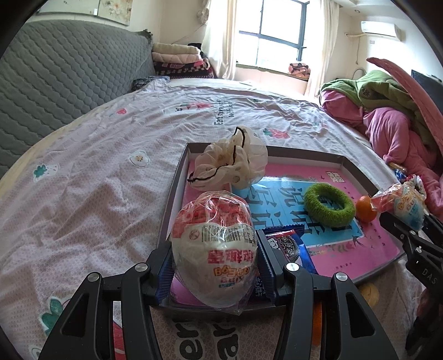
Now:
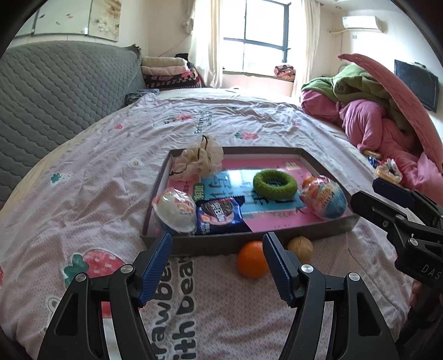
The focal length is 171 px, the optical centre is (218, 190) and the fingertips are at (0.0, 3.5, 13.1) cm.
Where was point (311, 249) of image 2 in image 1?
[378, 299]
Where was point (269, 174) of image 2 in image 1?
[320, 188]
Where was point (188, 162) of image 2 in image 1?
[217, 164]
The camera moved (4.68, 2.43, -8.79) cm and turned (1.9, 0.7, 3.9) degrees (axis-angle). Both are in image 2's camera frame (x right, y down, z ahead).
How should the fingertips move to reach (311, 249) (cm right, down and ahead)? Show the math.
In image 1: (378, 299)
Lens distortion: too large to triangulate
Estimated depth ≈ 16.4 cm
Right of the camera ≈ 10.4 cm
Down from the camera ≈ 6.7 cm
From the fingertips = (right, down, depth) − fingertips = (10.4, 6.7, 16.4) − (0.0, 3.5, 13.1) = (10.4, 3.2, 3.3) cm
Would the fingertips close on that exact spot? no
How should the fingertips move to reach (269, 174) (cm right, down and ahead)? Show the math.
In image 1: (320, 188)
Lens distortion: too large to triangulate
Estimated depth ≈ 28.9 cm
Right of the camera ≈ 8.8 cm
Down from the camera ≈ -2.8 cm
From the fingertips = (right, down, depth) − fingertips = (8.8, -2.8, 28.9) − (0.0, 3.5, 13.1) = (8.8, -6.3, 15.8) cm
Would the fingertips close on that exact spot? no
